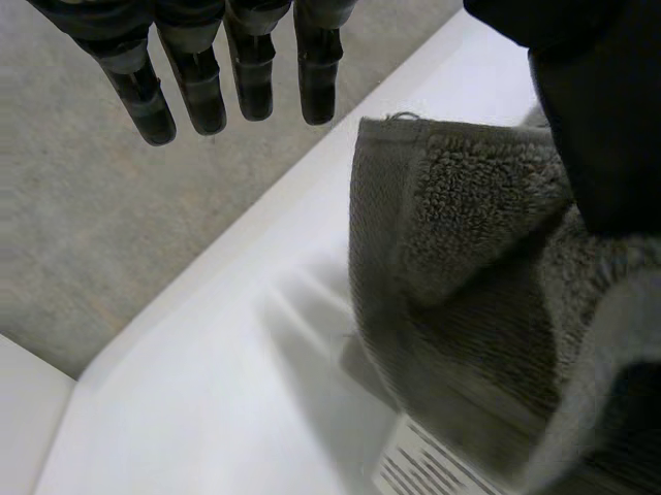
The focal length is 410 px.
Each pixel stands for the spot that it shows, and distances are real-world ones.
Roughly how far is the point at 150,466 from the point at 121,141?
0.406m

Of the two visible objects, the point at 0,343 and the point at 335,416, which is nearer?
the point at 335,416

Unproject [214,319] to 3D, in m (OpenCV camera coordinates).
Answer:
(-0.104, 0.061, 0.358)

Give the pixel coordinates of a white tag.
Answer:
(417, 470)

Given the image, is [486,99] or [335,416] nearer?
[335,416]

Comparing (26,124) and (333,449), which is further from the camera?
(26,124)

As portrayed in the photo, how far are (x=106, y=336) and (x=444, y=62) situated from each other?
562 millimetres

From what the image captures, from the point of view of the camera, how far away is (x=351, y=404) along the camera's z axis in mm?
179

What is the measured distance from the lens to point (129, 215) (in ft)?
1.747

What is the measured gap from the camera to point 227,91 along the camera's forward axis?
54.4cm

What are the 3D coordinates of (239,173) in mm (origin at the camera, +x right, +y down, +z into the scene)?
(-131, -110, 575)

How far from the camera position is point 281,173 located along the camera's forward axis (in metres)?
0.597

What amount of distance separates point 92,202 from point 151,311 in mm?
159

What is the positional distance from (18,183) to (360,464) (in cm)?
53.1

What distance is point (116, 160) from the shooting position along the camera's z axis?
514 mm

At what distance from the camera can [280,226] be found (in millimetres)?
424

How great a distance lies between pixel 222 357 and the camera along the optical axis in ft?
0.966

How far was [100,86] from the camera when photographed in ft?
1.607
